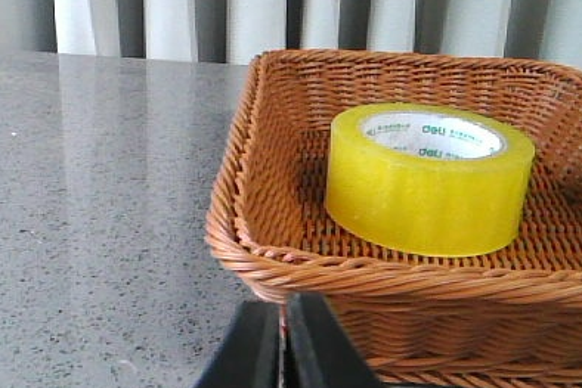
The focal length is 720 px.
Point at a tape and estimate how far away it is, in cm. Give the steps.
Position in the image: (429, 180)
Endpoints: (328, 169), (525, 190)
Span in the image = sqrt((525 - 328)^2 + (190 - 169)^2) = 198 px
Physical span ≈ 10.4 cm
Depth = focal length * physical span / span in the image = 720 * 10.4 / 198 = 37.8 cm
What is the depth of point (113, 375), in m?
0.29
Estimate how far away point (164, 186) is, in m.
0.47
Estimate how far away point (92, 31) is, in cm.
75.7
